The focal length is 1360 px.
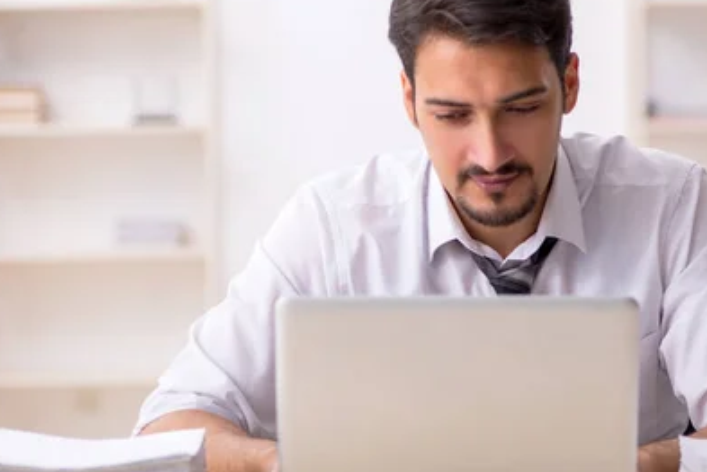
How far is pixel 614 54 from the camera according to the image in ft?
15.1

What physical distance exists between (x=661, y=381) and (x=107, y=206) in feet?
9.72

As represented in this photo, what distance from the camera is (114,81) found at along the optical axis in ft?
15.3

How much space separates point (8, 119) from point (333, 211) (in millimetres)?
2674

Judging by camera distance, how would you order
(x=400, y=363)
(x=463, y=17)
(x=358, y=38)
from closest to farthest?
(x=400, y=363), (x=463, y=17), (x=358, y=38)

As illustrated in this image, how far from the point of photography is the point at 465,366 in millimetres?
1236

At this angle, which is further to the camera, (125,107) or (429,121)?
(125,107)

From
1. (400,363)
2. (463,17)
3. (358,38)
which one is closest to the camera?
(400,363)

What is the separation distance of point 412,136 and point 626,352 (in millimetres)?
3370

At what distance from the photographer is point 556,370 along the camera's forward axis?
1238 mm

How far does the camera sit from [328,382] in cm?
125

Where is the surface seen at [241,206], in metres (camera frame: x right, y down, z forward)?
(-0.38, -0.10, 4.64)

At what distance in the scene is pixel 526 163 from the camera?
72.2 inches

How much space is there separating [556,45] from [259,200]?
283 cm

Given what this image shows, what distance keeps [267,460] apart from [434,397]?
1.11 feet

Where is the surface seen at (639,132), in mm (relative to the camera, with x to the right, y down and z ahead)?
(931, -337, 4425)

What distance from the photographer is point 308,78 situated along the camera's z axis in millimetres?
4620

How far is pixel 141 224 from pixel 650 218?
2.76 m

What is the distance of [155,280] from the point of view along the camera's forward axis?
15.4 ft

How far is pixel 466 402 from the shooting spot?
1238 mm

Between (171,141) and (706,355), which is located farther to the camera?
(171,141)

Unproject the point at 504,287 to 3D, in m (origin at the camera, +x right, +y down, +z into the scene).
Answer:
(0.22, 0.07, 1.99)

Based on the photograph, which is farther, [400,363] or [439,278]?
[439,278]
